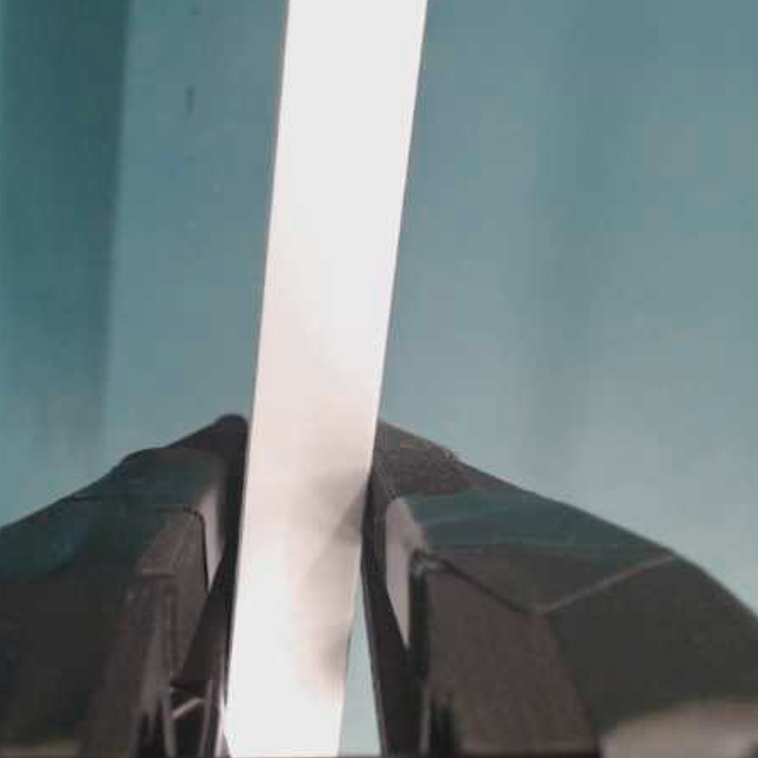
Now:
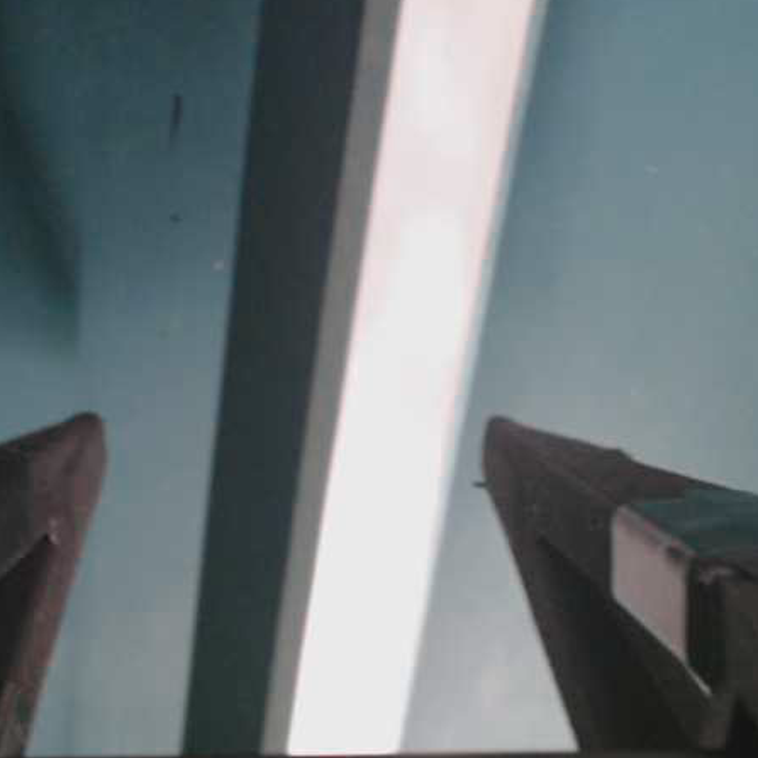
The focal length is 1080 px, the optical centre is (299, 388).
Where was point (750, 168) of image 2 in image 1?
[542, 129]
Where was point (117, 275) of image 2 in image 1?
[176, 193]
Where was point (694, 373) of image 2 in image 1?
[518, 253]
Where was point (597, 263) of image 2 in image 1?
[457, 186]
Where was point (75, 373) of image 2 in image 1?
[150, 253]
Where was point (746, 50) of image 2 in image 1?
[535, 60]
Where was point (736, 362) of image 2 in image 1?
[543, 246]
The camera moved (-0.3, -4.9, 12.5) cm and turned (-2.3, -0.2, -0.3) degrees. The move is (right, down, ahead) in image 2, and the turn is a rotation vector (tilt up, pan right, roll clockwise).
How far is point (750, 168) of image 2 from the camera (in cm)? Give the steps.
Match in image 1: (542, 129)
Lens distortion: small
Without the rotation = (542, 129) rotated by (2.3, 0.2, 0.3) degrees = (550, 84)
Shift in x = 550 − 750 = -200 px
Pixels from centre = 550 − 299 = 251 px
Depth = (focal length × move right − pixels from centre × move ahead) ÷ shift = (1080 × (-0.3) − 251 × 12.5) ÷ (-200) = (-324 − 3137.5) ÷ (-200) = -3461.5 ÷ (-200) = 17.3 cm
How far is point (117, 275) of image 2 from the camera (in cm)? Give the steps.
Match in image 1: (176, 193)
Lens distortion: small
Without the rotation = (176, 193) rotated by (2.3, 0.2, 0.3) degrees = (180, 147)
Shift in y = 147 − 275 = -128 px
Pixels from centre = 147 − 388 = -241 px
Depth = (focal length × move down − pixels from centre × move ahead) ÷ shift = (1080 × (-4.9) − (-241) × 12.5) ÷ (-128) = (-5292 − (-3012.5)) ÷ (-128) = -2279.5 ÷ (-128) = 17.8 cm
